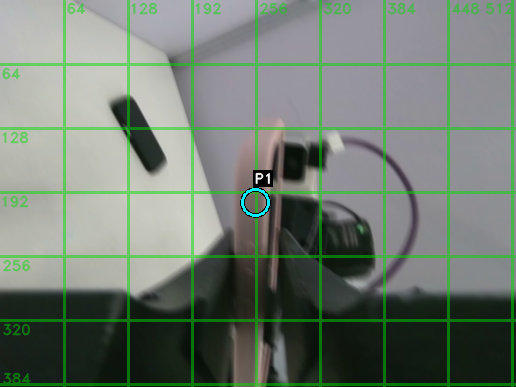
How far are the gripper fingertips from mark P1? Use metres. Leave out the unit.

0.044

